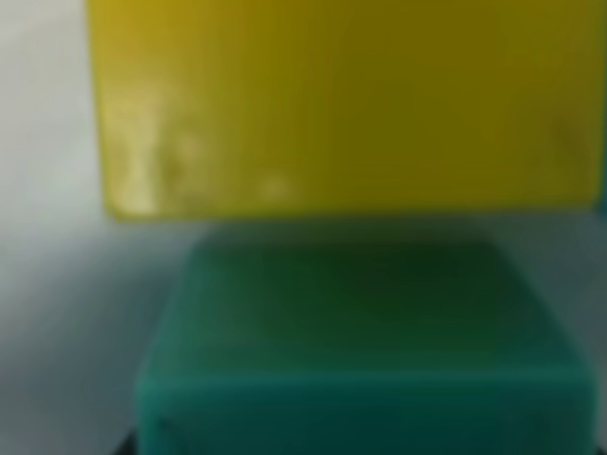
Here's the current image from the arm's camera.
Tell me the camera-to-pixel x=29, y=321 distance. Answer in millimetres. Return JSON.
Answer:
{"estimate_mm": 122}
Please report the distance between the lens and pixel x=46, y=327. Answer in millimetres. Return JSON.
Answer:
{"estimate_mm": 122}
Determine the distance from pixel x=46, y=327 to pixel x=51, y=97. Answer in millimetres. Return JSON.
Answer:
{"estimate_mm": 31}
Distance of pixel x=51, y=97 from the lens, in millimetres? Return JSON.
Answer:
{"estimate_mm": 114}
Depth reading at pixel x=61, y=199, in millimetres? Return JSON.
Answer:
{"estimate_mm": 117}
